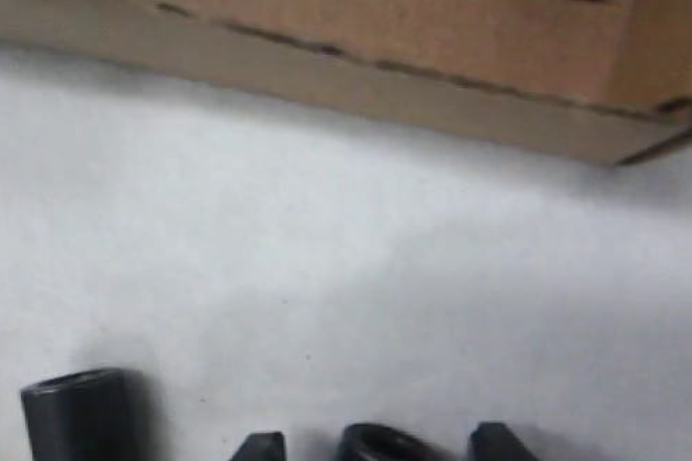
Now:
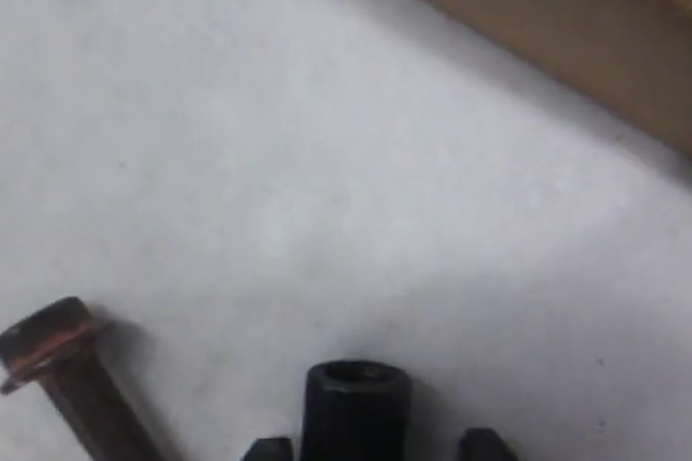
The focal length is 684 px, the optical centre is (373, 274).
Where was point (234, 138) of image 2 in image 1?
out of view
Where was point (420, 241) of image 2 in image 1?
[88, 245]
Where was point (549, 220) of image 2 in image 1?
[197, 183]
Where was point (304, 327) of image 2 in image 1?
[13, 365]
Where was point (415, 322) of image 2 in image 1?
[110, 326]
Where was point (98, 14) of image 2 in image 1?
out of view
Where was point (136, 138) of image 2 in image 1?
out of view
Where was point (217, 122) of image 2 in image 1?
out of view
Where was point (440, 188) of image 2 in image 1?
[88, 188]
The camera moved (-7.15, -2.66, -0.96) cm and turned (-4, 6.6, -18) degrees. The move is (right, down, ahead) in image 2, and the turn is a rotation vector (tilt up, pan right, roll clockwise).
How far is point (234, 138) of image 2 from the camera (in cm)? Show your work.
Same point in image 1: out of view, so can't triangulate
Depth ≈ 13.3 cm
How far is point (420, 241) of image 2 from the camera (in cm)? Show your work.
Same point in image 1: (88, 245)
Lens distortion: small
Corrected for the turn = (88, 245) rotated by (4, -6.6, 18) degrees = (21, 89)
Disparity in x = 21 - 420 = -399 px
Pixels from centre = 21 - 373 = -352 px
Depth = (focal length * move right - pixels from centre * move ahead) / disparity = (684 * (-7.15) - (-352) * (-0.96)) / (-399) = (-4890.6 - 337.92) / (-399) = -5228.52 / (-399) = 13.1 cm
